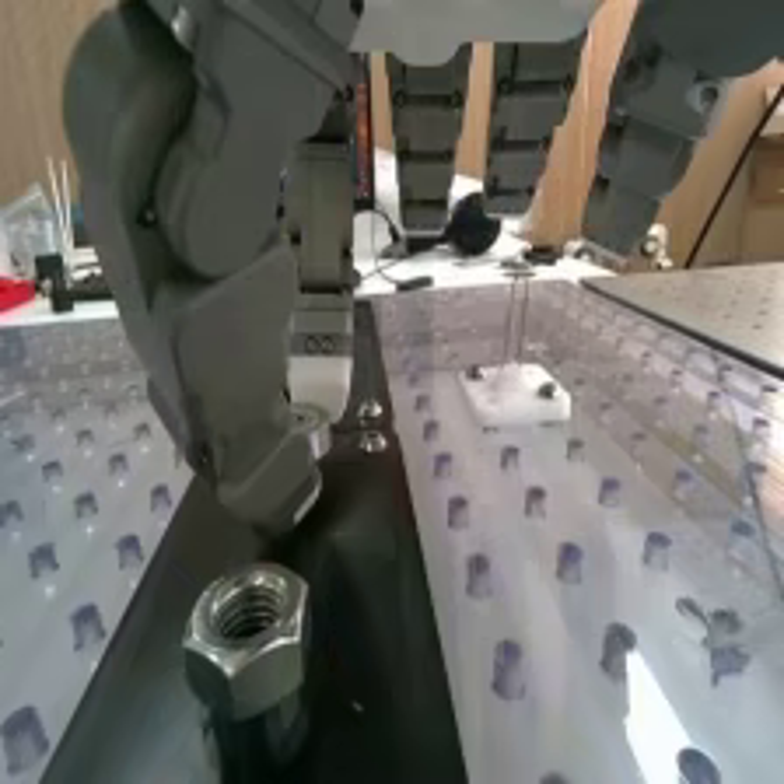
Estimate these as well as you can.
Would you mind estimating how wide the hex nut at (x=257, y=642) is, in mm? Close to 19 mm.
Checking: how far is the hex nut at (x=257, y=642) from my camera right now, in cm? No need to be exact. About 7 cm.
